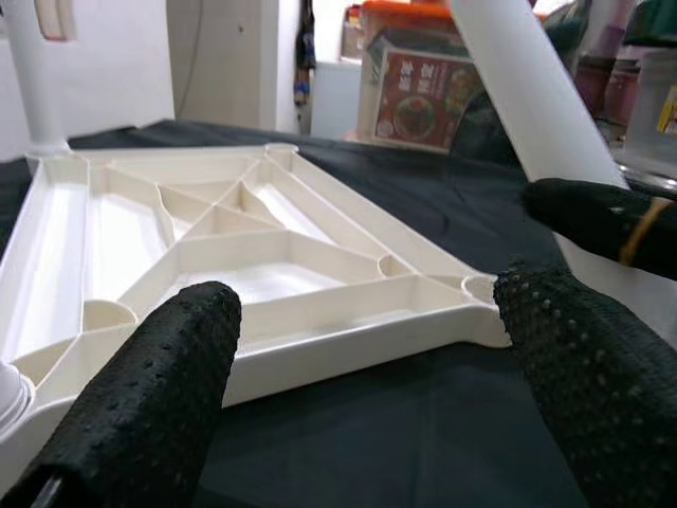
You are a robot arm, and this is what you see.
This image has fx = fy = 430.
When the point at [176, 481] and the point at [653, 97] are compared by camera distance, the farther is the point at [653, 97].
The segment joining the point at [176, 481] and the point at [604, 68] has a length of 1.031 meters.
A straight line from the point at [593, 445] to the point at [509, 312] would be 0.033 meters long.
